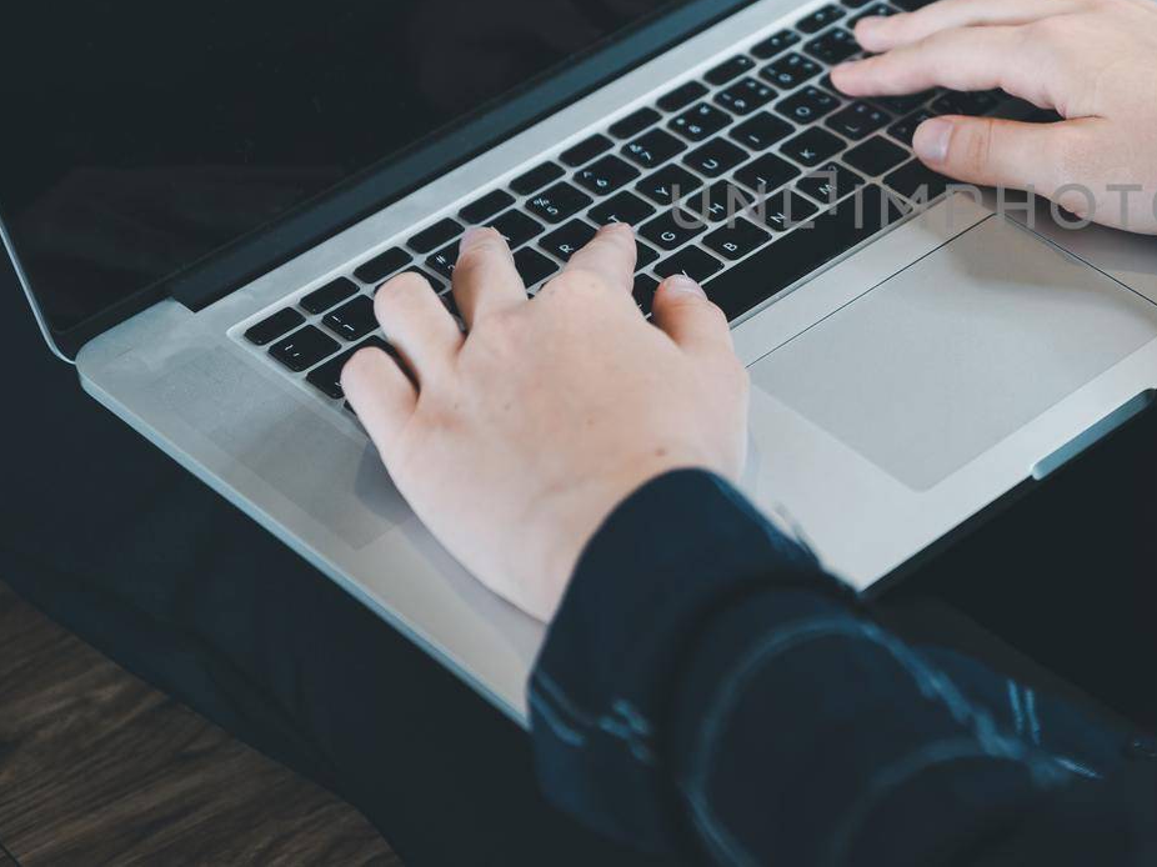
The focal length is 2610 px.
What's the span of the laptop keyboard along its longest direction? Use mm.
265 millimetres.

